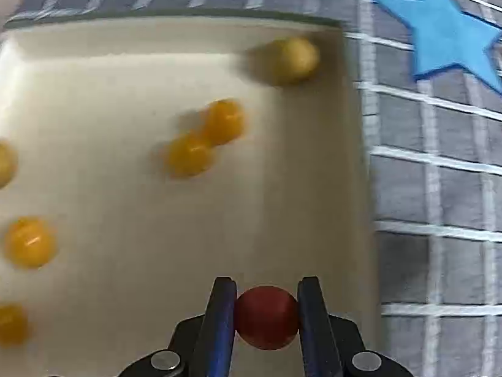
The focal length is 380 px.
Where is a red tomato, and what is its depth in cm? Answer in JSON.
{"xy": [268, 317], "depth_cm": 10.9}
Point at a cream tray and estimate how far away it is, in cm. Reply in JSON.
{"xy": [116, 257], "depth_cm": 16.8}
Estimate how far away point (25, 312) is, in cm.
15.3
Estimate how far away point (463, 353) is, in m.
0.17
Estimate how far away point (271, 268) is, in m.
0.17
